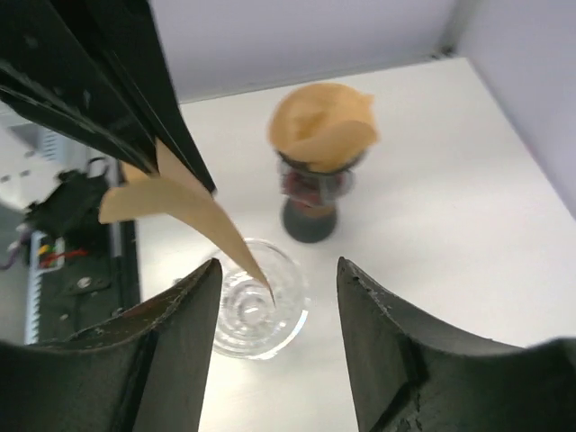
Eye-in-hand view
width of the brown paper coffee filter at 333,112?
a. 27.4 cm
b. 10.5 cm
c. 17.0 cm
b
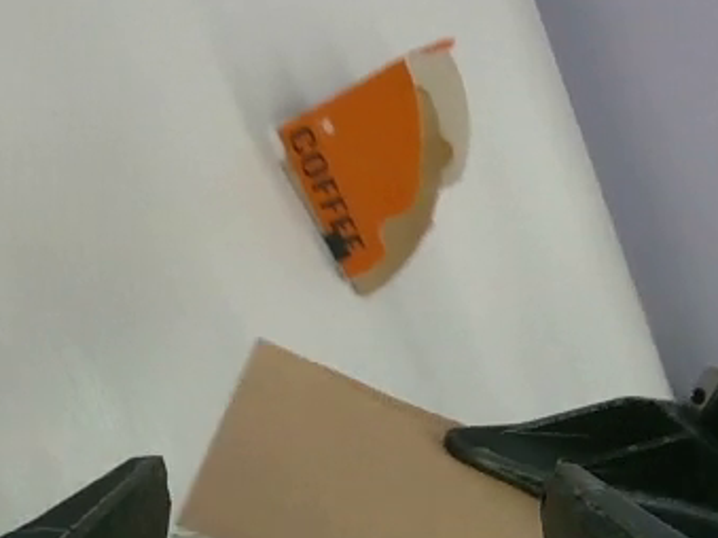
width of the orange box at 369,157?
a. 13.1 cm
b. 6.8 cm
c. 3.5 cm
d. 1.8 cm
a
